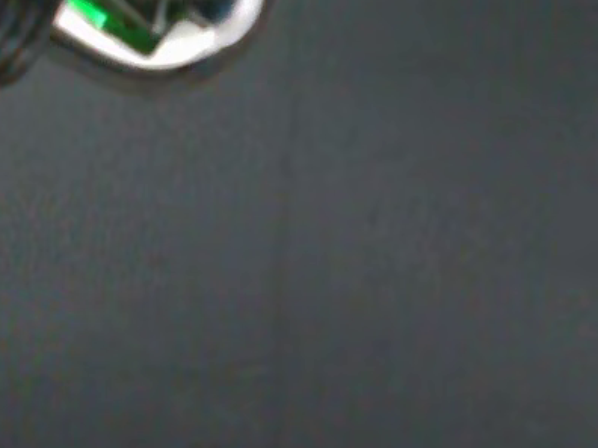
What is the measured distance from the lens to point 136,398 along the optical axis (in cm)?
31.3

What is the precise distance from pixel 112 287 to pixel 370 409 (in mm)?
102

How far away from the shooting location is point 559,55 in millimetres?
448

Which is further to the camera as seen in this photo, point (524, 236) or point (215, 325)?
point (524, 236)

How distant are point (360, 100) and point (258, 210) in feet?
0.25

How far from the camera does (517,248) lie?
382 mm

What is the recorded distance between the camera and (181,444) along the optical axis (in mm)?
308

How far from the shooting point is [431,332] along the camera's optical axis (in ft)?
1.15

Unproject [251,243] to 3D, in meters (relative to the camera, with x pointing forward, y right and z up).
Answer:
(0.354, -0.018, -0.008)

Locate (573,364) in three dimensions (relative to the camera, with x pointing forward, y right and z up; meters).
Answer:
(0.359, 0.109, -0.056)

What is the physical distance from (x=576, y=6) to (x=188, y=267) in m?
0.26

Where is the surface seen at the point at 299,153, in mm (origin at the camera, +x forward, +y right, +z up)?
(382, 0, 29)

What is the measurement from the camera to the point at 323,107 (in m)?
0.40

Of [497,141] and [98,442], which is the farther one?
[497,141]

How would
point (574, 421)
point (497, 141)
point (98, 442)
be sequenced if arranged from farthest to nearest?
point (497, 141)
point (574, 421)
point (98, 442)

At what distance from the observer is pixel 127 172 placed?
35.8 centimetres

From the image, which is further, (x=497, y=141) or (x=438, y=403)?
(x=497, y=141)

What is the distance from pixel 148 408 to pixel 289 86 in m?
0.16

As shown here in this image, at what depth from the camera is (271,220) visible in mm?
361

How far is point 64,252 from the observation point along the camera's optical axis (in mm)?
335

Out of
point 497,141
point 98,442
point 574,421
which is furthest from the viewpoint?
point 497,141

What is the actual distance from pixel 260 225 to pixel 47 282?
0.08 metres
